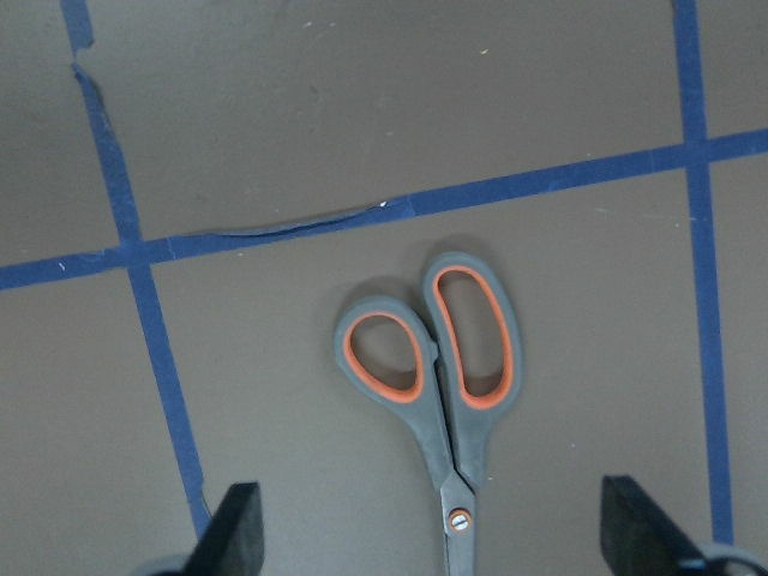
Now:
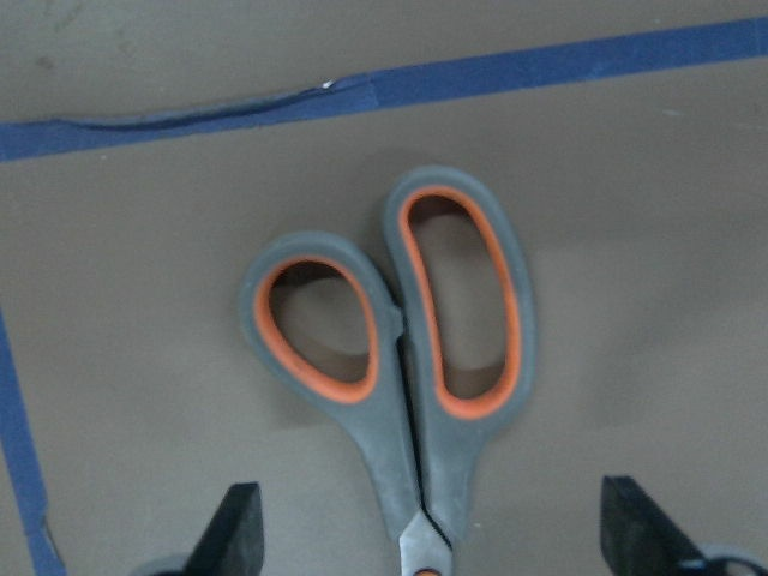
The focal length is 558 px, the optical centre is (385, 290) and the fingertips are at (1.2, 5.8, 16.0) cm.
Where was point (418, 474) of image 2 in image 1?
[450, 445]
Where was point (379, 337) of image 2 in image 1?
[423, 361]
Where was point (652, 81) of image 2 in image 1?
[587, 191]
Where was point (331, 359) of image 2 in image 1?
[391, 374]
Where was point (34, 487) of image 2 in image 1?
[194, 470]
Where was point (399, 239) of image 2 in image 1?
[433, 299]
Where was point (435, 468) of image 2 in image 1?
[461, 441]
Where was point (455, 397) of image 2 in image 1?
[472, 396]
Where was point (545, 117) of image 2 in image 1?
[521, 217]
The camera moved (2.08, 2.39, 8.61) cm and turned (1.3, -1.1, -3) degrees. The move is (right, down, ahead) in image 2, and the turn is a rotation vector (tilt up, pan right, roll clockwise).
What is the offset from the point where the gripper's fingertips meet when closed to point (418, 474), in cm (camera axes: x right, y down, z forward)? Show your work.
In image 1: (450, 445)
Lens distortion: small
With the camera's turn undone = (450, 445) rotated by (-1.3, 1.1, 3) degrees = (453, 463)
Shift in x = 453 - 418 = 35 px
Pixels from centre = 453 - 385 = 68 px
Depth = (focal length * move right - pixels from centre * move ahead) / shift = (558 * 2.08 - 68 * 8.61) / 35 = (1160.64 - 585.48) / 35 = 575.16 / 35 = 16.4 cm
Right of the camera = (x - centre x) * depth / focal length = (418 - 385) * 16.4 / 558 = 1.0 cm
Down from the camera = (y - centre y) * depth / focal length = (474 - 290) * 16.4 / 558 = 5.4 cm
Offset = (right, down, depth) - fingertips = (1.0, 5.4, 16.4) - (1.2, 5.8, 16.0) = (-0.2, -0.4, 0.4) cm
If I closed now, would that point be between the fingertips? yes
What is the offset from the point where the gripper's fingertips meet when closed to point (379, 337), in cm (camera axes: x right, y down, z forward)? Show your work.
In image 1: (423, 361)
Lens distortion: small
With the camera's turn undone = (423, 361) rotated by (-1.3, 1.1, 3) degrees = (430, 376)
Shift in x = 430 - 379 = 51 px
Pixels from centre = 430 - 385 = 45 px
Depth = (focal length * move right - pixels from centre * move ahead) / shift = (558 * 2.08 - 45 * 8.61) / 51 = (1160.64 - 387.45) / 51 = 773.19 / 51 = 15.2 cm
Right of the camera = (x - centre x) * depth / focal length = (379 - 385) * 15.2 / 558 = -0.2 cm
Down from the camera = (y - centre y) * depth / focal length = (337 - 290) * 15.2 / 558 = 1.3 cm
Offset = (right, down, depth) - fingertips = (-0.2, 1.3, 15.2) - (1.2, 5.8, 16.0) = (-1.4, -4.5, -0.8) cm
If I closed now, would that point be between the fingertips? no
